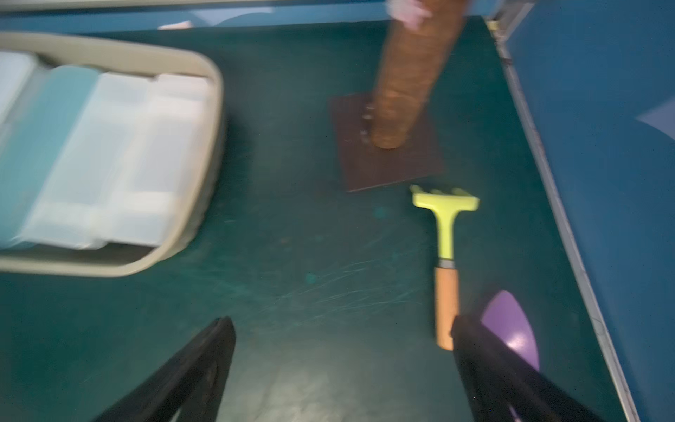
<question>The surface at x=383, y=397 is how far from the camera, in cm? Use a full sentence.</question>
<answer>Relative to the camera, the surface at x=383, y=397 sits at a depth of 26.0 centimeters.</answer>
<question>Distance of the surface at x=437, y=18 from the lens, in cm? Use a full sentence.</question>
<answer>The camera is separated from the surface at x=437, y=18 by 16.1 centimeters.</answer>
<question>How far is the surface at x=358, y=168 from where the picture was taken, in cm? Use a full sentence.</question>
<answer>The camera is separated from the surface at x=358, y=168 by 33.3 centimeters.</answer>
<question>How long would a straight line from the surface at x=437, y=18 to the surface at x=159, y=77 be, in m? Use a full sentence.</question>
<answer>The distance from the surface at x=437, y=18 to the surface at x=159, y=77 is 0.341 meters.</answer>
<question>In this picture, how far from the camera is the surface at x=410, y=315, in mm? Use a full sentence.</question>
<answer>Measured from the camera, the surface at x=410, y=315 is 285 millimeters away.</answer>
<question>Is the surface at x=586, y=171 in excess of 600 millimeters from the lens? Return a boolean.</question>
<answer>False</answer>
